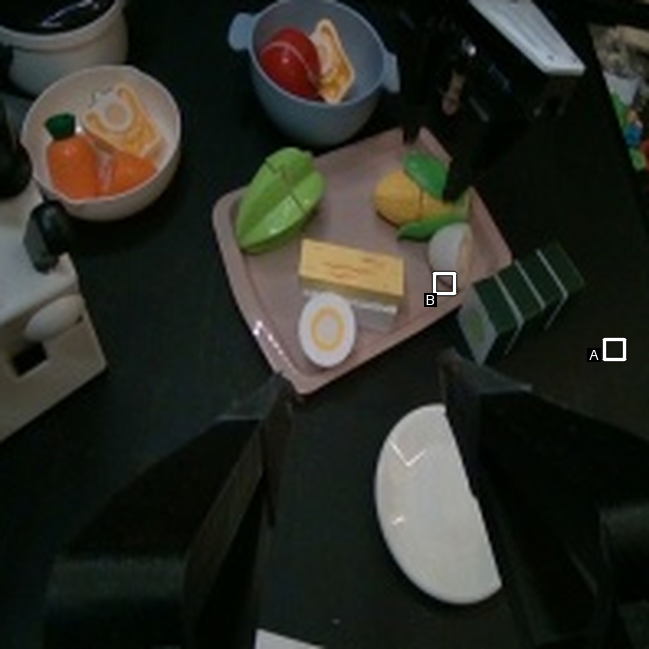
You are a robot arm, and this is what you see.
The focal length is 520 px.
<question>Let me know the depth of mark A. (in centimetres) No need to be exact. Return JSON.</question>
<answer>{"result_cm": 41}</answer>
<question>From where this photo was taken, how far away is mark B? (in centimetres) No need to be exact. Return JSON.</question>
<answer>{"result_cm": 41}</answer>
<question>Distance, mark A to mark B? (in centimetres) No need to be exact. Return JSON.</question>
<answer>{"result_cm": 15}</answer>
